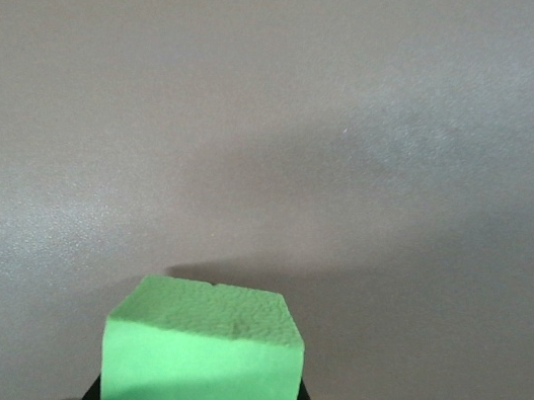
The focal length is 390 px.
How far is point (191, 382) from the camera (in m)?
0.12
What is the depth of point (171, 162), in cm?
18.0
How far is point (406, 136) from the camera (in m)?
0.18
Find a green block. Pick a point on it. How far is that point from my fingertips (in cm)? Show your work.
Where the fingertips would meet: pixel (202, 390), depth ~ 16.4 cm
Green block: pixel (202, 358), depth ~ 11.9 cm
Ahead = object depth - fingertip depth = 11.9 - 16.4 = -4.5 cm
Right of the fingertips ~ 0.3 cm
Down from the fingertips ~ -2.7 cm
Straight-line distance = sqrt(ahead**2 + right**2 + down**2) = sqrt((-4.5)**2 + 0.3**2 + (-2.7)**2) = 5.3 cm
